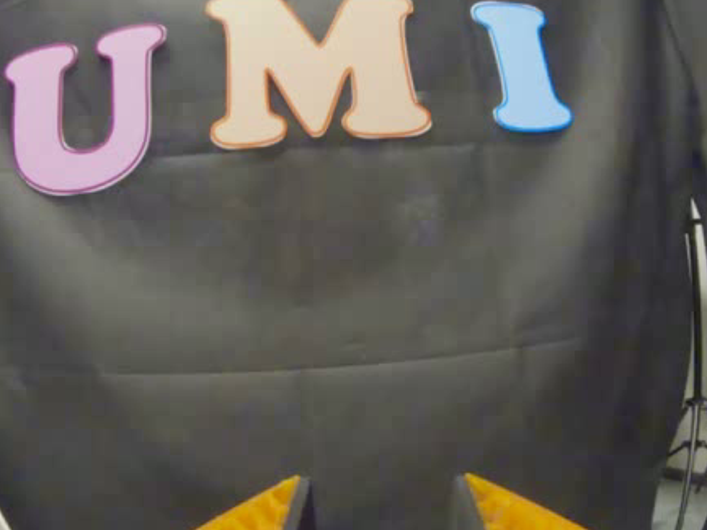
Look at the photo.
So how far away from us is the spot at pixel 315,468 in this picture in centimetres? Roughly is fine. 69cm
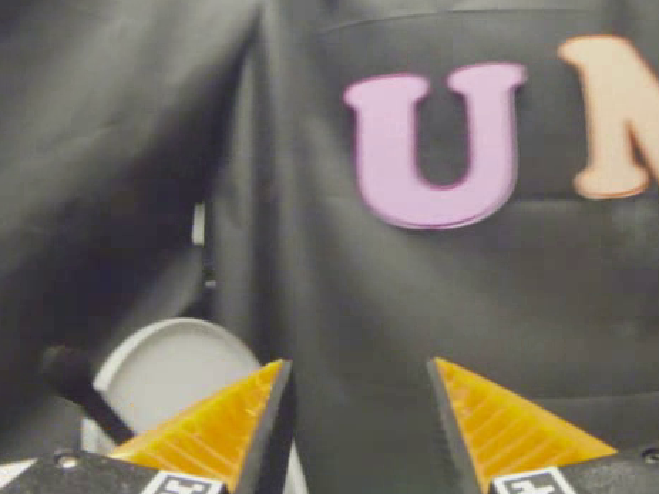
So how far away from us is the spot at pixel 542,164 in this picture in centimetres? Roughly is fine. 64cm
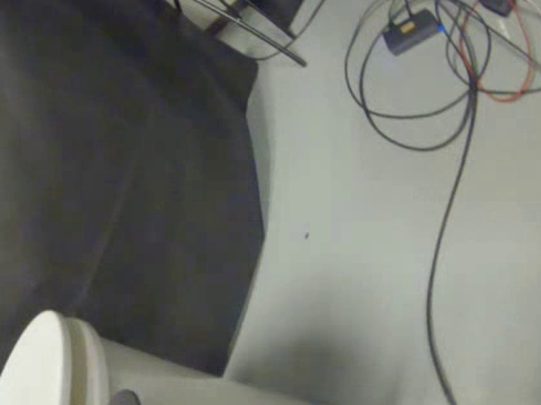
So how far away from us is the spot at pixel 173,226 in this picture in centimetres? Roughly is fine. 61cm
